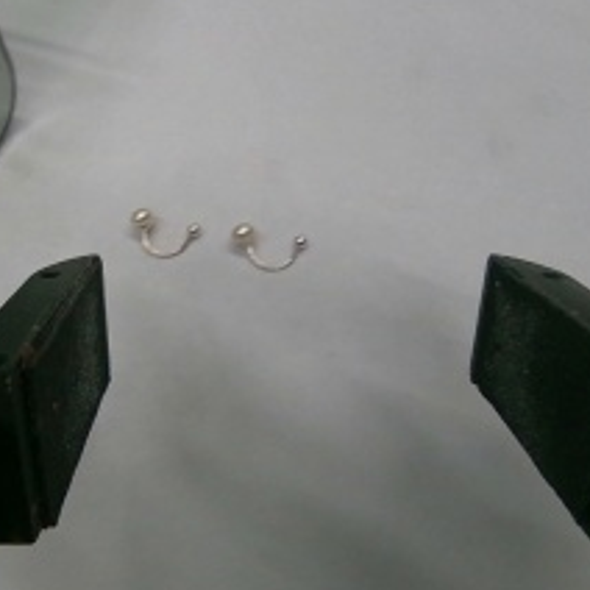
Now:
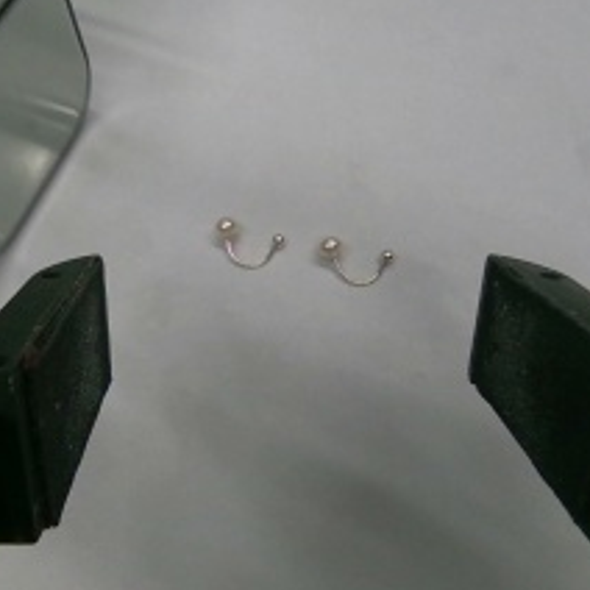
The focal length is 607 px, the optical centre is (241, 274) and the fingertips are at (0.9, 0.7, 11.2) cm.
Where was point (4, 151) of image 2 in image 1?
out of view
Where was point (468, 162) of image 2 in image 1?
[382, 155]
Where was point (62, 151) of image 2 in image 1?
out of view
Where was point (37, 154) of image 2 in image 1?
out of view
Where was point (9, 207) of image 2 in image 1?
out of view
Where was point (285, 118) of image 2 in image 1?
[204, 119]
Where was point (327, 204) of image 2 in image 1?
[241, 195]
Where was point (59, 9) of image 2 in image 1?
out of view
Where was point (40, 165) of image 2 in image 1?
out of view
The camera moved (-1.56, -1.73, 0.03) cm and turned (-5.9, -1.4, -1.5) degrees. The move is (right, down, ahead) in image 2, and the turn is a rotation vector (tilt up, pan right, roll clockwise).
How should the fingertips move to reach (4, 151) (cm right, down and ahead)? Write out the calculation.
In image 1: out of view, so can't triangulate
Depth by eye ≈ 12.8 cm
Right of the camera = (x - centre x) × depth / focal length = (4 - 241) × 12.8 / 607 = -5.0 cm
Down from the camera = (y - centre y) × depth / focal length = (151 - 274) × 12.8 / 607 = -2.6 cm
Offset = (right, down, depth) - fingertips = (-5.0, -2.6, 12.8) - (0.9, 0.7, 11.2) = (-5.9, -3.3, 1.6) cm
Between the fingers? no
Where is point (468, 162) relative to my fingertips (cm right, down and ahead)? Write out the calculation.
In image 1: (382, 155)
Lens distortion: small
With the camera's turn undone = (382, 155) rotated by (5.9, 1.4, 1.5) degrees = (406, 92)
Parallax in y = 92 - 162 = -70 px
Pixels from centre = 92 - 274 = -182 px
Depth = (focal length × move down - pixels from centre × move ahead) / parallax = (607 × (-1.73) - (-182) × 0.03) / (-70) = (-1050.11 - (-5.46)) / (-70) = -1044.65 / (-70) = 14.9 cm
Right of the camera = (x - centre x) × depth / focal length = (468 - 241) × 14.9 / 607 = 5.6 cm
Down from the camera = (y - centre y) × depth / focal length = (162 - 274) × 14.9 / 607 = -2.7 cm
Offset = (right, down, depth) - fingertips = (5.6, -2.7, 14.9) - (0.9, 0.7, 11.2) = (4.7, -3.4, 3.7) cm
Between the fingers? no
